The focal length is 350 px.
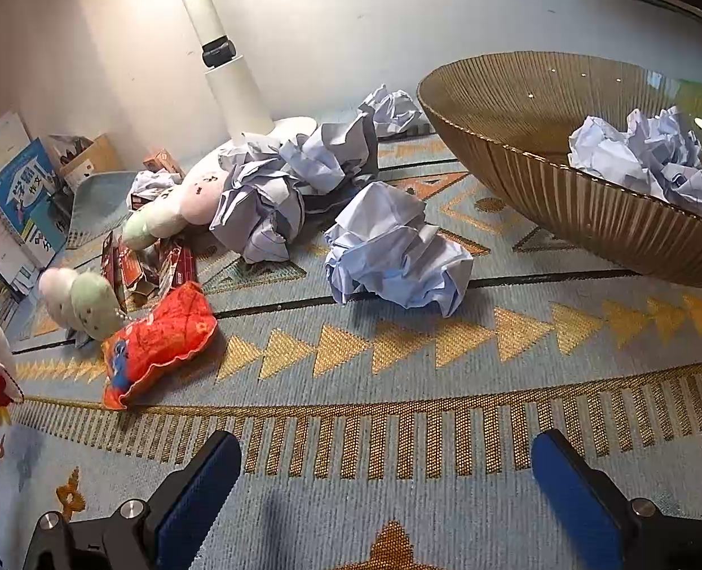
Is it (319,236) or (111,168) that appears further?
(111,168)

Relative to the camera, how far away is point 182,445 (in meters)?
0.141

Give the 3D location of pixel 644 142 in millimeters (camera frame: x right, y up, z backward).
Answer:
(177, 99, -146)

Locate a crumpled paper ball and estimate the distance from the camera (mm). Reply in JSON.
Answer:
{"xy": [396, 250], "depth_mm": 135}

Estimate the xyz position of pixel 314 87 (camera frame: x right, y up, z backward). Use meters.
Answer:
(-0.050, 0.250, -0.384)

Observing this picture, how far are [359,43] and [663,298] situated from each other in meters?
0.391

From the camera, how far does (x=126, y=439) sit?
0.500 feet

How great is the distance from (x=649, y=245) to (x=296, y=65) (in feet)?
1.365

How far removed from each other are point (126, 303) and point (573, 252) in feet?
1.037

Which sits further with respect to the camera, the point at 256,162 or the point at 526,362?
the point at 256,162

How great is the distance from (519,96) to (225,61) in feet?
0.943

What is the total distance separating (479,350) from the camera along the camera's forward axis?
134 mm

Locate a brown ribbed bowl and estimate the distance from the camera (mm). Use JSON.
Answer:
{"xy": [577, 199], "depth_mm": 92}

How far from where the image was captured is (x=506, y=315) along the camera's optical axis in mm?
142

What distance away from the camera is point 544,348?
0.125 m

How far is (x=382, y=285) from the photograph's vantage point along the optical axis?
0.143 metres

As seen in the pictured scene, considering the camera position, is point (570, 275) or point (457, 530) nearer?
point (457, 530)

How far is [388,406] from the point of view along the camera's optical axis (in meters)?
0.129

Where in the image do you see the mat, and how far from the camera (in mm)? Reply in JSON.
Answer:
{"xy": [436, 385], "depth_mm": 130}

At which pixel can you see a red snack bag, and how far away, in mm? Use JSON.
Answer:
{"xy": [160, 340], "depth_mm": 164}

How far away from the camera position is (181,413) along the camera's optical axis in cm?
15.4
